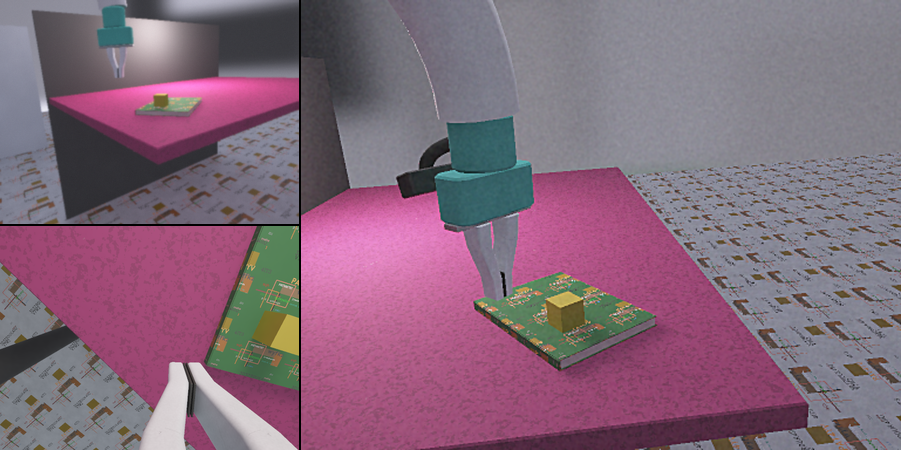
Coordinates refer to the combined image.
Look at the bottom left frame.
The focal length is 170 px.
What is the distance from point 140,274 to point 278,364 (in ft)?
0.66

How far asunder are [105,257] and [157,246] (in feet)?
0.20

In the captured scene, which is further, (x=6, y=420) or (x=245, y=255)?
(x=6, y=420)

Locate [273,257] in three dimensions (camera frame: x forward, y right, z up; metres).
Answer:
(0.173, 0.130, 0.085)

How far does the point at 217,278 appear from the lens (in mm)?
194

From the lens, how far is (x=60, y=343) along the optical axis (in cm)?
71.4

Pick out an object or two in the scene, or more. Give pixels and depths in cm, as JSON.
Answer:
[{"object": "book", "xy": [274, 287], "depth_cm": 18.1}, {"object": "cube", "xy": [284, 332], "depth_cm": 15.9}]

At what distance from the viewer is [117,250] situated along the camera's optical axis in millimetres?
191

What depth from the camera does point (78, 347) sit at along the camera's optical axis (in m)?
0.98

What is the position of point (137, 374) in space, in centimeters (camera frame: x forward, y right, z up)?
(23.1, -1.6, -5.0)

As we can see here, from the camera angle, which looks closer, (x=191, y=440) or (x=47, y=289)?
(x=47, y=289)

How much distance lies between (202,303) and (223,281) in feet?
0.11

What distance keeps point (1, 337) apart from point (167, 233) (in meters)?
1.19

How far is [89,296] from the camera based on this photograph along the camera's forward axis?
0.21 meters

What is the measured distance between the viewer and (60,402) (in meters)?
1.09

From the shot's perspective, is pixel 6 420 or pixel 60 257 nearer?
pixel 60 257

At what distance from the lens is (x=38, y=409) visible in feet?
3.64

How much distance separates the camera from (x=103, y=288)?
20.3cm
